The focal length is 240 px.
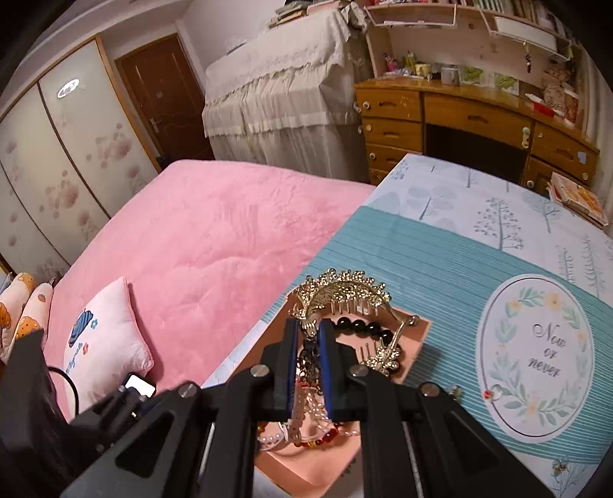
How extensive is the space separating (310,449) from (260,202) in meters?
0.65

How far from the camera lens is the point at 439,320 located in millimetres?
213

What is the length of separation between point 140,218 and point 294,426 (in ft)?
4.10

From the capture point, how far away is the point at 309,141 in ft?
4.01

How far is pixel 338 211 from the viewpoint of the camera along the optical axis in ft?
1.84

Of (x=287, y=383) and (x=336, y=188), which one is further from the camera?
(x=336, y=188)

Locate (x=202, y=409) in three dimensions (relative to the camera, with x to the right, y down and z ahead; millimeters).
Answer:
(-36, 50, 64)

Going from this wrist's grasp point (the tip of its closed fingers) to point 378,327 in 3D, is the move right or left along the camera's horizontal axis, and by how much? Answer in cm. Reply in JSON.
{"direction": "right", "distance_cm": 6.8}

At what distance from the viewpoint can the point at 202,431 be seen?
0.06m

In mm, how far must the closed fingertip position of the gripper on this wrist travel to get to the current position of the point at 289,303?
97

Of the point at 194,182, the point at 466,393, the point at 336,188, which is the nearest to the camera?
the point at 466,393

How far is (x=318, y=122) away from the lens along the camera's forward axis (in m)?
1.07

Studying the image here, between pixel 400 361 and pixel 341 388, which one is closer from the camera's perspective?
pixel 341 388

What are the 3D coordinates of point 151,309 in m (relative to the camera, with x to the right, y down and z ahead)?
(-0.423, 0.123, 0.526)

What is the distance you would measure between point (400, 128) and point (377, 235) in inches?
35.80

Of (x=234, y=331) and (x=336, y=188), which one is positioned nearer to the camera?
(x=234, y=331)

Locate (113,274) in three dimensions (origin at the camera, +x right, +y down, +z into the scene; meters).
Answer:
(-0.807, 0.045, 0.727)

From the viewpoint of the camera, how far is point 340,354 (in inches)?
3.60

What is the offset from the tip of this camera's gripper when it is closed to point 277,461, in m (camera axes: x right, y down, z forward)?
(-0.029, 0.148, 0.031)

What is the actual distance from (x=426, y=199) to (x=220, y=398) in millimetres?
378

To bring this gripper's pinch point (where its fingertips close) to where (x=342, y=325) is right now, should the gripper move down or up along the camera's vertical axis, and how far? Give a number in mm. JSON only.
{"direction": "down", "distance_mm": 25}

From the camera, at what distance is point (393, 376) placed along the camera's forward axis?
0.18 metres

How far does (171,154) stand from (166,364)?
293.5 centimetres

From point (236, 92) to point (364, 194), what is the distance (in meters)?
1.49

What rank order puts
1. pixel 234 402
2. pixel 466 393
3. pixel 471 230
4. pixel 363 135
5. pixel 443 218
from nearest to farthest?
pixel 234 402, pixel 466 393, pixel 471 230, pixel 443 218, pixel 363 135

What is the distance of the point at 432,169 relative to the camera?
38.1 cm

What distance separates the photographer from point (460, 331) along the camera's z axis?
0.647 feet
